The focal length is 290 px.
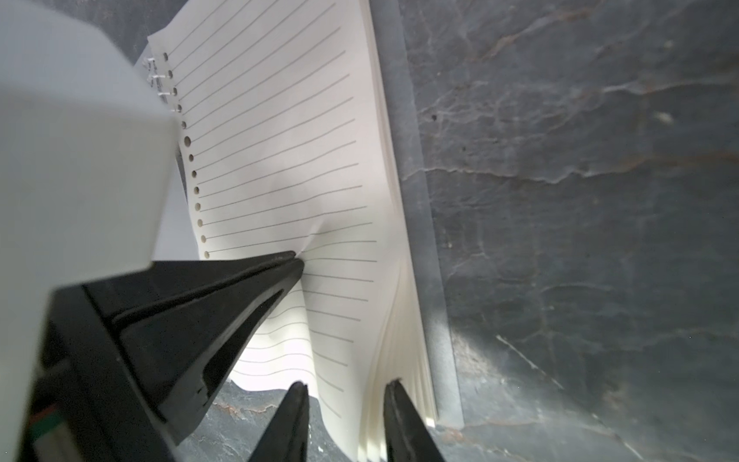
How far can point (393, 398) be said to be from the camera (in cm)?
8.6

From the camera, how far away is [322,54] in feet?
0.398

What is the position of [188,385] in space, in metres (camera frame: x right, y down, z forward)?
(-0.054, 0.043, 0.082)

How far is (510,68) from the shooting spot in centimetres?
9.7

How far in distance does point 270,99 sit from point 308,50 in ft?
0.094

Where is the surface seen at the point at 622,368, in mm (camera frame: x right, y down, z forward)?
(76, 39, 95)

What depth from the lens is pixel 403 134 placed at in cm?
11.6

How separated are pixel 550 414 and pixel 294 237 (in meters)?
0.120

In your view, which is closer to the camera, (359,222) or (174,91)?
(359,222)

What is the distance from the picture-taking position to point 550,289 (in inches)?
3.98

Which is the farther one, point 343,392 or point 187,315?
point 343,392

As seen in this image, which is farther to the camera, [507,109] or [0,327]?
[507,109]

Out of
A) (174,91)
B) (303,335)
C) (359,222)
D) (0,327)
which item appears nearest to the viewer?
(0,327)

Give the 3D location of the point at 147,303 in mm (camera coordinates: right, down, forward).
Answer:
(-69, 21, 85)

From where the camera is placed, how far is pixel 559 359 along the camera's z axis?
4.06 inches

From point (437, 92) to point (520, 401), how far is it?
0.355 ft

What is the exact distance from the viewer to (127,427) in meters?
0.064

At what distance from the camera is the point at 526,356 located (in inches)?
4.24

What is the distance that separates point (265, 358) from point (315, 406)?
1.54 inches

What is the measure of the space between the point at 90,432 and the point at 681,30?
0.168m

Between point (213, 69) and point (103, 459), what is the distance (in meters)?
0.164

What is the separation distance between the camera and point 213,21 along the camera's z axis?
150 mm

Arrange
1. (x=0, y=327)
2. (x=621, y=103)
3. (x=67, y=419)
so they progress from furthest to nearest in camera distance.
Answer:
1. (x=621, y=103)
2. (x=67, y=419)
3. (x=0, y=327)
